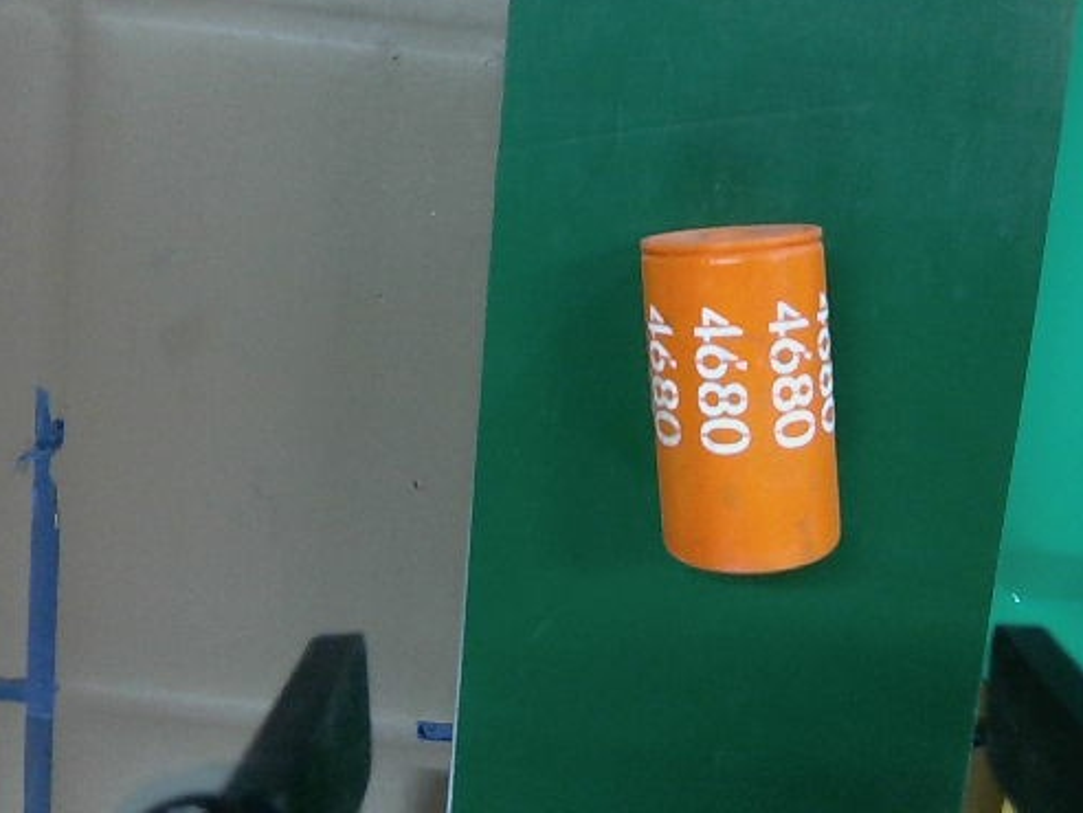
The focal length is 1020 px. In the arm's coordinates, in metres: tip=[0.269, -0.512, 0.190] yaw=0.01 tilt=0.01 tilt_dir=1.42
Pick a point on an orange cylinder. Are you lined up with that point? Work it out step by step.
Orange cylinder: at (737, 295)
Going straight down, the gripper lands at: (643, 463)
Error right in the image: about 0.021 m
Error up in the image: about 0.049 m
Image right, in the arm's axes = (cos(yaw), sin(yaw)) = (cos(0.01), sin(0.01)) = (1.000, 0.010)
Image up, in the arm's axes = (-sin(yaw), cos(yaw)) = (-0.010, 1.000)
Move = error right * image right + error up * image up = 0.021 * (1.000, 0.010) + 0.049 * (-0.010, 1.000) = (0.021, 0.049) m
New position = tip + move = (0.269, -0.512) + (0.021, 0.049) = (0.290, -0.463) m
Length of the move = sqrt(0.021^2 + 0.049^2) = 0.053 m
Lined up (within 0.02 m)? 0.053 >= 0.02, so no
